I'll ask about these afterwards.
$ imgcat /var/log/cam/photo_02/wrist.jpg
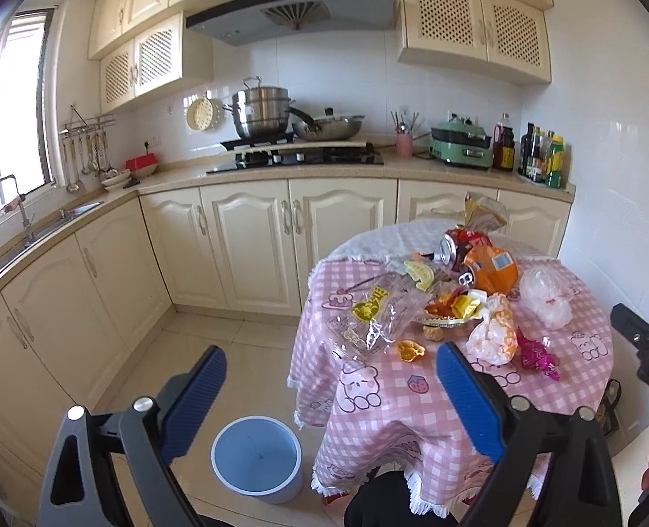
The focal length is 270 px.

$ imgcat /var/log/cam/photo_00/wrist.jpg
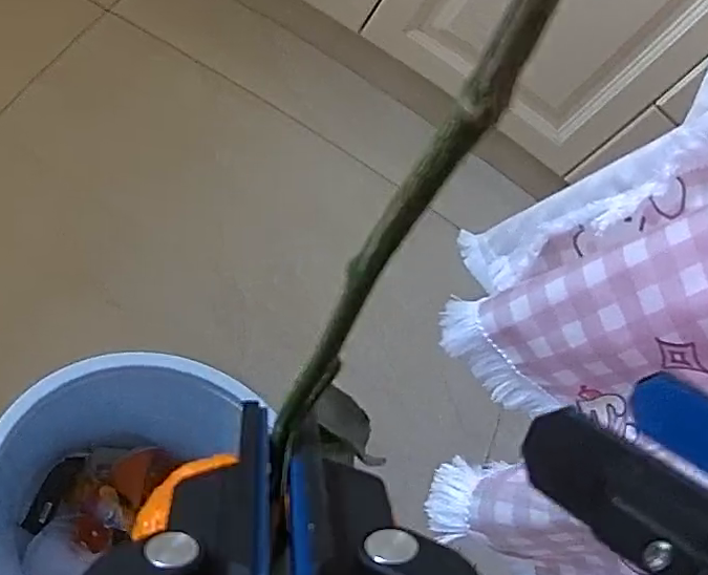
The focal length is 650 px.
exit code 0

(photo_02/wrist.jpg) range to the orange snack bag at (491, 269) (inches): 15.2
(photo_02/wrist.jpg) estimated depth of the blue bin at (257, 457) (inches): 28.3
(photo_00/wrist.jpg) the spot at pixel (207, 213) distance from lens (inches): 31.9
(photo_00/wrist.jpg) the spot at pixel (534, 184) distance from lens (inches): 42.4
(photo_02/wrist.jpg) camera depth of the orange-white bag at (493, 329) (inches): 10.4
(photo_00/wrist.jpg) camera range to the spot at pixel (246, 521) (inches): 3.4
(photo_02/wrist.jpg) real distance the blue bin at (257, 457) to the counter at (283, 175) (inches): 39.9
